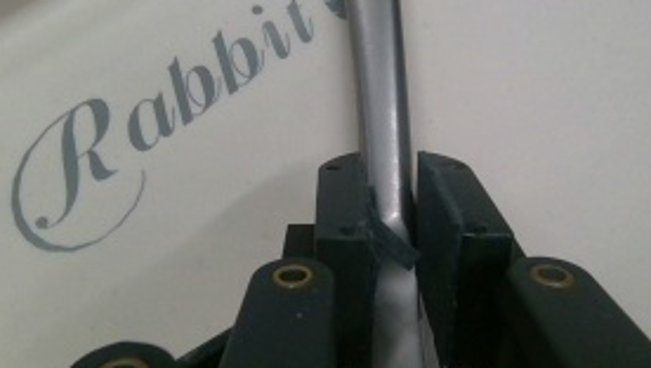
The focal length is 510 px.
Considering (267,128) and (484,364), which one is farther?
(267,128)

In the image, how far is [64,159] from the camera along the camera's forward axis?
0.119 meters

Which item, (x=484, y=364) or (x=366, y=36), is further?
(x=366, y=36)

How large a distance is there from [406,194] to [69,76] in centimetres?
8.7

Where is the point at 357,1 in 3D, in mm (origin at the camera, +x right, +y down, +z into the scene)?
(8, -42, 119)

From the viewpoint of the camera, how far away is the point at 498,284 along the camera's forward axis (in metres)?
0.076

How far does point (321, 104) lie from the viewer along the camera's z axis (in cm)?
12.7

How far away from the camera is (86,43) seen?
5.13 inches

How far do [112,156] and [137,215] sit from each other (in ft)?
0.053

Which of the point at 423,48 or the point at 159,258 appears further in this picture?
the point at 423,48

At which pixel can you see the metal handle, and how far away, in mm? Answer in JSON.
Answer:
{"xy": [373, 50], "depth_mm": 115}

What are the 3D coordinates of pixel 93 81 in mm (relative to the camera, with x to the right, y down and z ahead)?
(-57, -25, 126)

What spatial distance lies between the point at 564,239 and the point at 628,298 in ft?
0.062

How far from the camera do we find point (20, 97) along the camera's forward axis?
0.406 feet

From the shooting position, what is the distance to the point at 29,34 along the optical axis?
131 mm

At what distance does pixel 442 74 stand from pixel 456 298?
7.2 cm

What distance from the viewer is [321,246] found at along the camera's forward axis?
7.7cm

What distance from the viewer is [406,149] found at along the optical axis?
0.107 m
